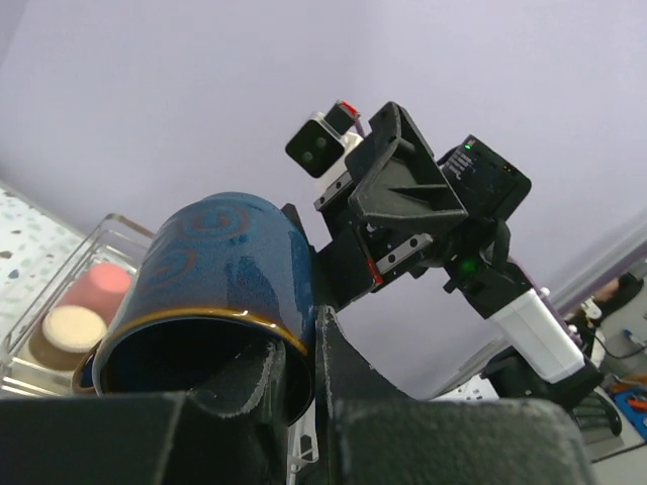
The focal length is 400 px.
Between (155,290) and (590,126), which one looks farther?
(590,126)

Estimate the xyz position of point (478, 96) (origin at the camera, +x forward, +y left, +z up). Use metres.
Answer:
(0.618, -0.235, 0.236)

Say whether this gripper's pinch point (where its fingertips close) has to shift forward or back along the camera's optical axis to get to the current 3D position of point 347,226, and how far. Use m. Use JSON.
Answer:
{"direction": "forward", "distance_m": 0.149}

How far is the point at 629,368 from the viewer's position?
2.046 meters

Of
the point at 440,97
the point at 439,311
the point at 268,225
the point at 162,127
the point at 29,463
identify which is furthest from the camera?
the point at 439,311

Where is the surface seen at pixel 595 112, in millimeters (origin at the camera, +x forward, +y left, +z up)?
(619, -422, 211)

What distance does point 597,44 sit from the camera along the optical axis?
22.66 inches

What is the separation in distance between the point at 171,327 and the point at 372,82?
1.886 feet

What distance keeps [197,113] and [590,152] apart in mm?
661

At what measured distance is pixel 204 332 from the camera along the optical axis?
0.473 ft

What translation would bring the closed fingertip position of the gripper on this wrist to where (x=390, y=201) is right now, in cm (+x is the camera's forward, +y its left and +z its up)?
(6.3, -4.1, 4.8)

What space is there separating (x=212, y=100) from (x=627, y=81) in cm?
65.3

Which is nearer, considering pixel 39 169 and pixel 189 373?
pixel 189 373

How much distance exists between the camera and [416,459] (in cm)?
3.6

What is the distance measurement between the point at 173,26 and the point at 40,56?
225mm

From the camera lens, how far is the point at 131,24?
2.004 feet

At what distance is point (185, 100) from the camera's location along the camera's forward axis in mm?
656

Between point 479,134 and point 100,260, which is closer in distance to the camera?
point 479,134

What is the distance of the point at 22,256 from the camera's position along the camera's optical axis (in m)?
0.589

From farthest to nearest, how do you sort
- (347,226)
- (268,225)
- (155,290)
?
(347,226)
(268,225)
(155,290)

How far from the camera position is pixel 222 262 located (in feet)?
0.373

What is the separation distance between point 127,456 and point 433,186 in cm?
22.1

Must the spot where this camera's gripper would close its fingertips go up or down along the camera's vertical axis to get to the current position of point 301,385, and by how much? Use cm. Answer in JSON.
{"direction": "down", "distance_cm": 1.8}

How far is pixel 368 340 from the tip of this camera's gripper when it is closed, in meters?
0.735

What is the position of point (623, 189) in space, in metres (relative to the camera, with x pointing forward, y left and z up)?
(0.675, -0.508, 0.098)

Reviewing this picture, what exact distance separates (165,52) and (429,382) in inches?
33.34

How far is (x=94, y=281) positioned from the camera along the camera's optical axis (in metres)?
0.477
